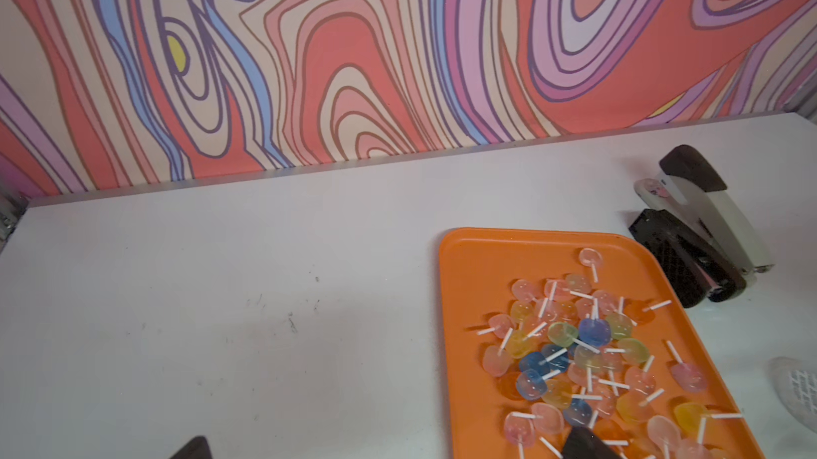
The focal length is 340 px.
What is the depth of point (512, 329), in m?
0.300
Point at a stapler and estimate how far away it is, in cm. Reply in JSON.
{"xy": [712, 253], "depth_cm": 32.9}
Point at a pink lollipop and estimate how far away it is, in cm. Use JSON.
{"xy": [688, 376], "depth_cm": 28.1}
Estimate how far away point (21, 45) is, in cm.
32.8
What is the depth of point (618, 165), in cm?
45.4
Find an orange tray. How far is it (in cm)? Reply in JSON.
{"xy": [486, 257], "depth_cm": 35.5}
